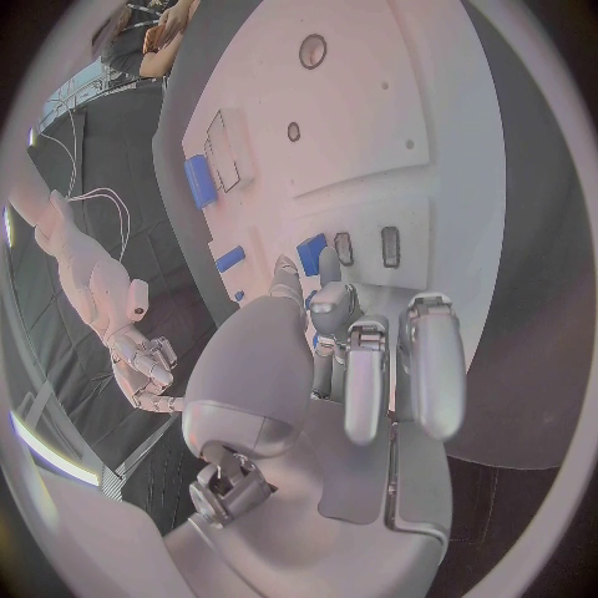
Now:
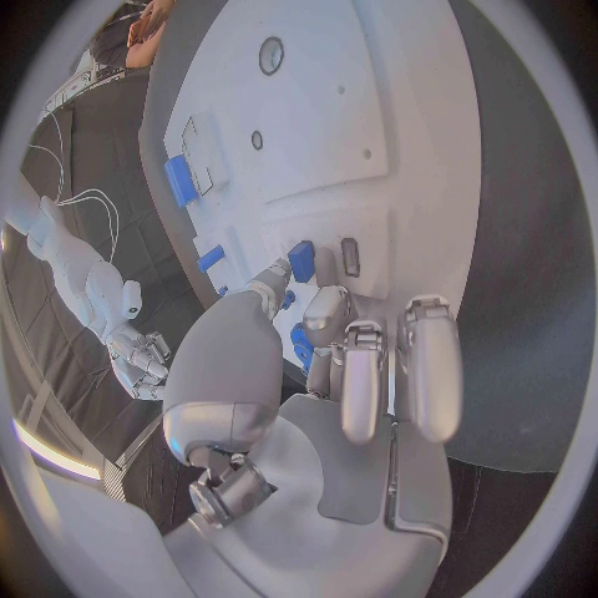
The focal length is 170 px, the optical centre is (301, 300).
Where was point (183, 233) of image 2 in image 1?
[197, 239]
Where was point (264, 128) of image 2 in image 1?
[302, 121]
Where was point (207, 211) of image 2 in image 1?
[227, 212]
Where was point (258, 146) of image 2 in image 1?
[294, 137]
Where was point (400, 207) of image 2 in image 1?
[439, 196]
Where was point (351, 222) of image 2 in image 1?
[393, 211]
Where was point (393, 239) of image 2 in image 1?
[431, 228]
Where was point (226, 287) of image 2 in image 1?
[242, 292]
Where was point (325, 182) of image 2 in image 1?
[367, 171]
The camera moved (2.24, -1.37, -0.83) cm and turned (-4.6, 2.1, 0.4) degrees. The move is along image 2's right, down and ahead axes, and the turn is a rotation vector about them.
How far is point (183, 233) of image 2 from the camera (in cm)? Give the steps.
In image 1: (197, 239)
Lens distortion: too large to triangulate
Depth by eye ≈ 35.9 cm
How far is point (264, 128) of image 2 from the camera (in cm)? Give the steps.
In image 1: (302, 121)
Lens distortion: too large to triangulate
Depth by eye ≈ 9.6 cm
